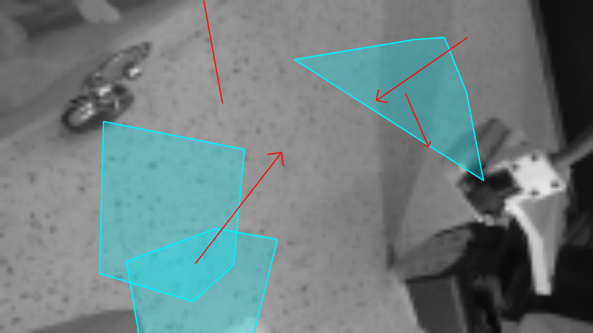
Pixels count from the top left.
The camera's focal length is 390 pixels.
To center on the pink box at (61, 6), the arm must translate left.
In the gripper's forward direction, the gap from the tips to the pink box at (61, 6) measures 3.0 cm.
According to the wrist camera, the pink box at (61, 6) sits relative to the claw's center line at 6.9 cm up.
